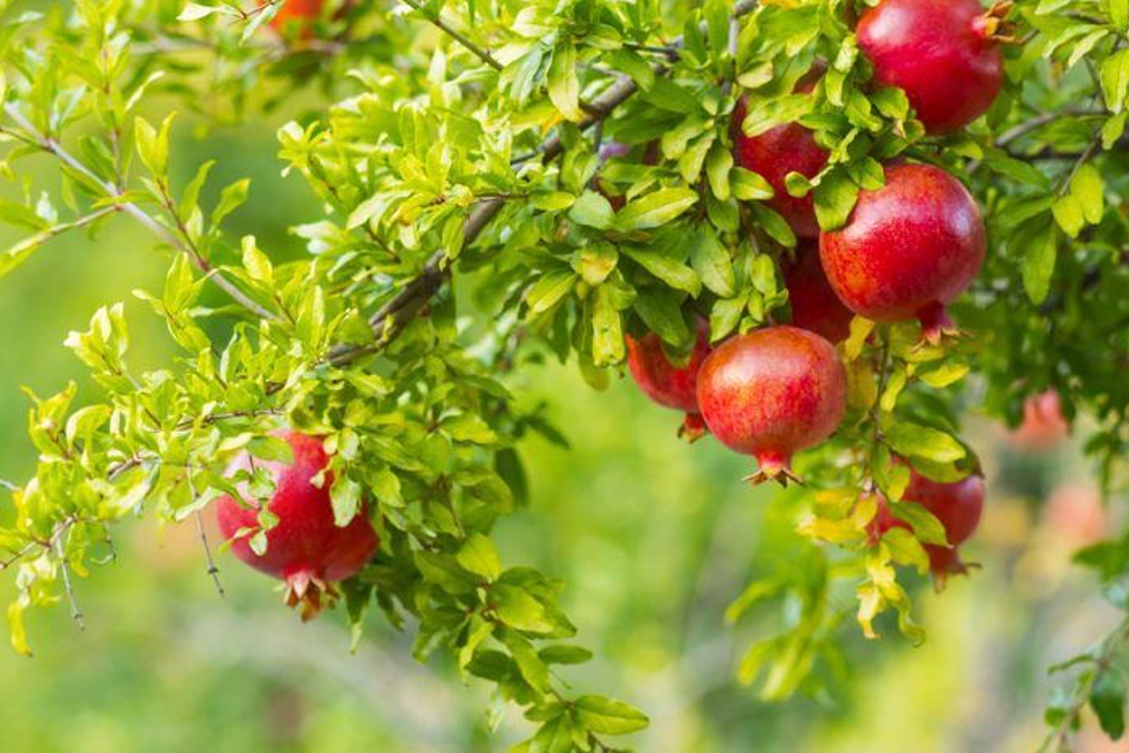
<question>Planning a pinch grasp: is the ripe pomegranate @ (299, 527) narrower than the 0.1 m finger gap? (Y/N)</question>
<answer>Y</answer>
<question>What's the distance from my viewpoint to the stem @ (102, 181) (m)? Leave out the unit.</question>
<answer>1.34</answer>
